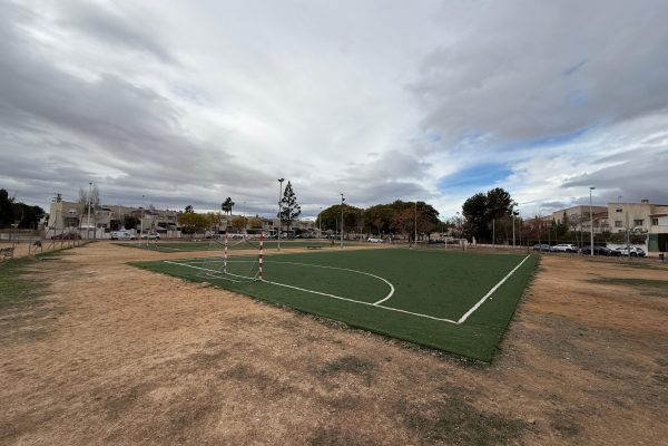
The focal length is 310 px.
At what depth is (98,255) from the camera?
2503 cm

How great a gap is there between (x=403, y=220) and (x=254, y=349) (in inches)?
2764

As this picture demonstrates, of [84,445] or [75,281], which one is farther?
[75,281]

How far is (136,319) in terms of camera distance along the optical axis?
759 centimetres

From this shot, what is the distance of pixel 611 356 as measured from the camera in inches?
232

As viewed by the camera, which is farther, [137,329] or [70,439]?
[137,329]

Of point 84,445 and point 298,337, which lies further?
point 298,337

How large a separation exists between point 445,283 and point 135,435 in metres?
12.8

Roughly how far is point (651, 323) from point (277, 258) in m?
21.6

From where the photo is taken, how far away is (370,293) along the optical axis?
436 inches

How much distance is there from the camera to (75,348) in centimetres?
566

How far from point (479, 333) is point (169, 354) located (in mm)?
6295

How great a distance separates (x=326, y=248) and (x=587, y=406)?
40373mm

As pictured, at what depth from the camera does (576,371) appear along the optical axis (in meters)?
5.14

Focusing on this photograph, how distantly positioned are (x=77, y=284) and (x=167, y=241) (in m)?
49.3

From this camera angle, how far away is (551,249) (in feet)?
164

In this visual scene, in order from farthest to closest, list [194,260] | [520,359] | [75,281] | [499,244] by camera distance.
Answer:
1. [499,244]
2. [194,260]
3. [75,281]
4. [520,359]

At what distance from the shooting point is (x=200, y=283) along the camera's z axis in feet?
41.3

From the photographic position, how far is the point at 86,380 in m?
4.46

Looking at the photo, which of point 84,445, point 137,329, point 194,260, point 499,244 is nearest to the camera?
point 84,445

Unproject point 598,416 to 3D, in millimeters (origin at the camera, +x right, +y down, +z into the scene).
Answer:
(3292, 2405, 3820)

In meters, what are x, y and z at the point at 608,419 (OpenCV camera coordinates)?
(3.36, 2.41, 3.76)

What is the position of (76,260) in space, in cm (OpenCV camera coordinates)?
(-1764, 255, 2100)
